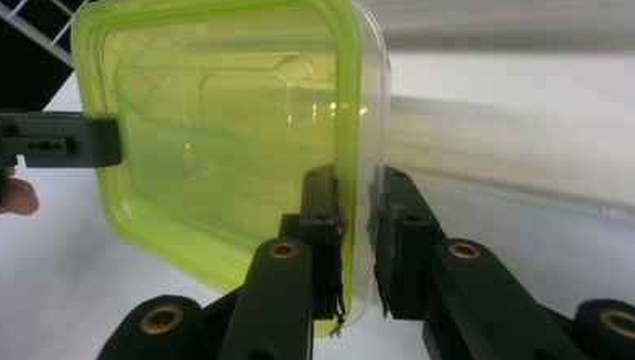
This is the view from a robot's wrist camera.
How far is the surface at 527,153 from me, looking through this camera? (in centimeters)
16.3 centimeters
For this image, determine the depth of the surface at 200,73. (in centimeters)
15.6 centimeters
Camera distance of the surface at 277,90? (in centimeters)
13.2 centimeters
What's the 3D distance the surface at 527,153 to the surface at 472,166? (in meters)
0.025 meters
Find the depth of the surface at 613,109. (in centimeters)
15.6 centimeters
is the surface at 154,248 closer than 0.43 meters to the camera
yes
